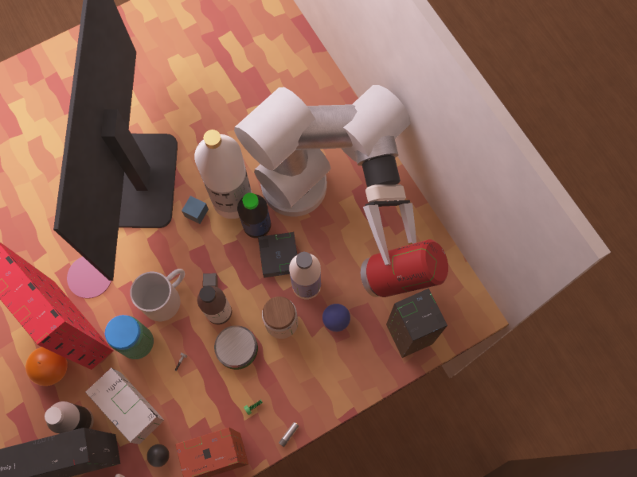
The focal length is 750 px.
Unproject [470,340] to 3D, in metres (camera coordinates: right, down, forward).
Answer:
(0.310, 0.208, 1.520)

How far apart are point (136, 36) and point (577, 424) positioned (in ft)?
5.468

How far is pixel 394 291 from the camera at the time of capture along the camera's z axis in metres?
1.420

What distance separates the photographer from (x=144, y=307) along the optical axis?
1.543 meters

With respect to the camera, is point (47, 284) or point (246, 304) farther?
point (246, 304)

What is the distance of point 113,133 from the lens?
1360 millimetres

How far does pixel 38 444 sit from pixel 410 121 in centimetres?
89.3

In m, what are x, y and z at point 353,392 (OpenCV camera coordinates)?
(0.071, 0.307, 1.490)

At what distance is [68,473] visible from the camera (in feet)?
4.480

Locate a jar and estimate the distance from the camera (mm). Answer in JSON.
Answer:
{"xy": [279, 317], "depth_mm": 1431}

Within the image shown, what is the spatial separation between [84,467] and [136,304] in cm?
31.7

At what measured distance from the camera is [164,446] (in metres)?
1.436

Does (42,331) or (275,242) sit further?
(275,242)

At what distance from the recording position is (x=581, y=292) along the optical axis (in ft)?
7.785

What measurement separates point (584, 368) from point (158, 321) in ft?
4.584

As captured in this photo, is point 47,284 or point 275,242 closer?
point 47,284

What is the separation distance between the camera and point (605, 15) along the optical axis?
2683 mm

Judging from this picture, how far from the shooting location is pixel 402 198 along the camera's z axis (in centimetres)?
146.2

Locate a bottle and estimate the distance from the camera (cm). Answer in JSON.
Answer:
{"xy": [254, 215], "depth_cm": 148.1}
